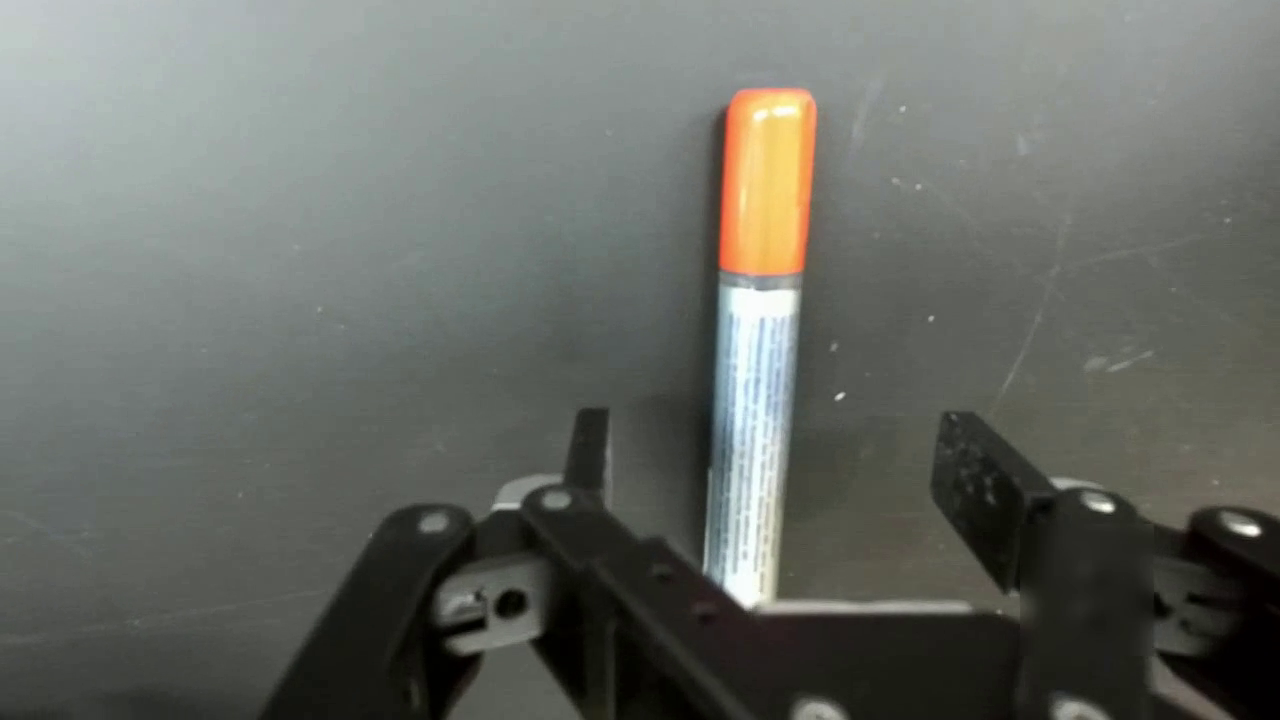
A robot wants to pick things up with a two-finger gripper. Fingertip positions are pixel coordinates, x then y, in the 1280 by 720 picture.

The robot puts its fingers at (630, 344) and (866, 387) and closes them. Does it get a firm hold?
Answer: Yes

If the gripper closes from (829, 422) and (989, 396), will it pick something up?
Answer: No

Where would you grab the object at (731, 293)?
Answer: [[666, 368], [833, 364]]

